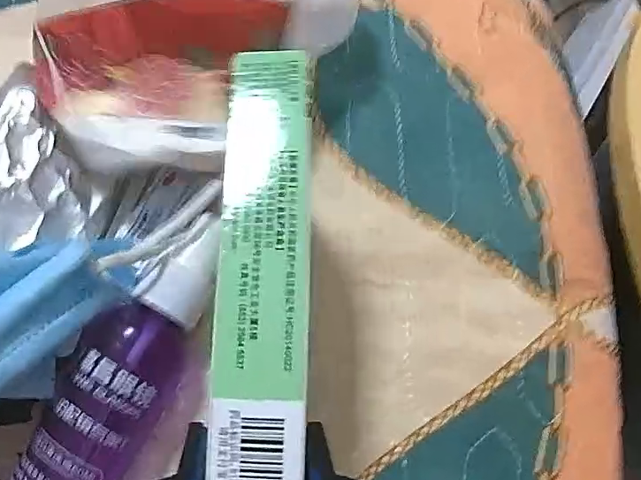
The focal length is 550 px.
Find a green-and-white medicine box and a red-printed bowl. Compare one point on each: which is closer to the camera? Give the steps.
Green-and-white medicine box: at (259, 351), depth ≈ 10.3 cm
Red-printed bowl: at (166, 33), depth ≈ 16.0 cm
Depths: 10.3 < 16.0
Answer: green-and-white medicine box
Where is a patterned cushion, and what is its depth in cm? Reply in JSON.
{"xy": [449, 262], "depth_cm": 17.2}
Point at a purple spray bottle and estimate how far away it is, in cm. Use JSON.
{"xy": [95, 423], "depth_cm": 15.2}
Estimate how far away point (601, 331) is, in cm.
16.0
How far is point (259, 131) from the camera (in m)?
0.12
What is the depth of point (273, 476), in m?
0.10
